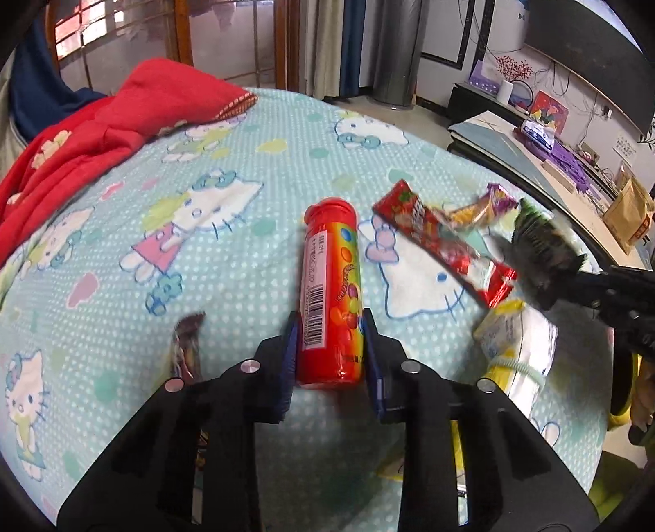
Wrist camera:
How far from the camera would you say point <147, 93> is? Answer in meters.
0.208

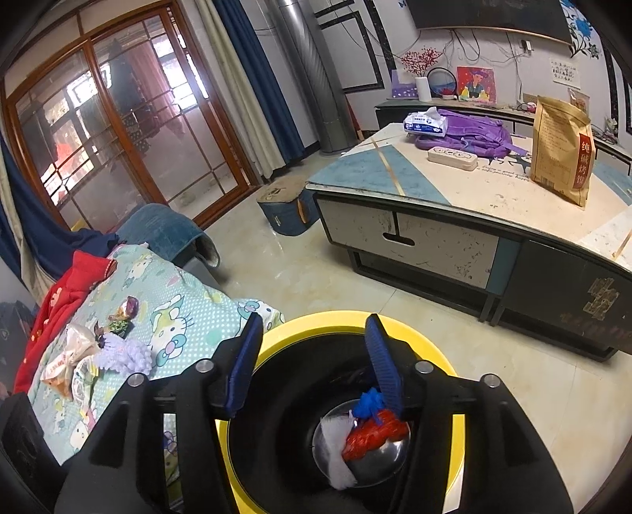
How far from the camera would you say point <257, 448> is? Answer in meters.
0.250

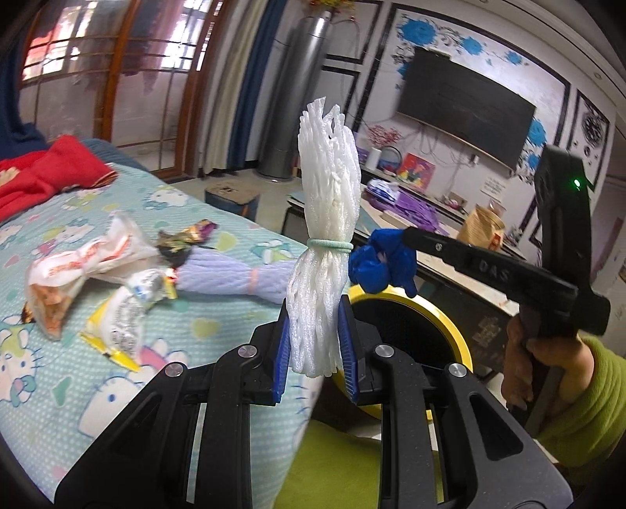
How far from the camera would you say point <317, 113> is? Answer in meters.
0.117

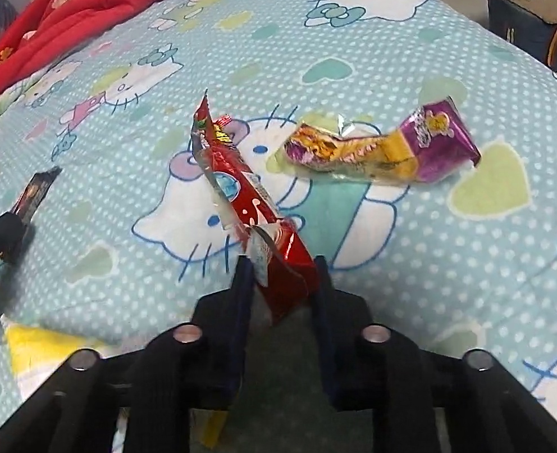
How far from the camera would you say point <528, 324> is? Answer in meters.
0.091

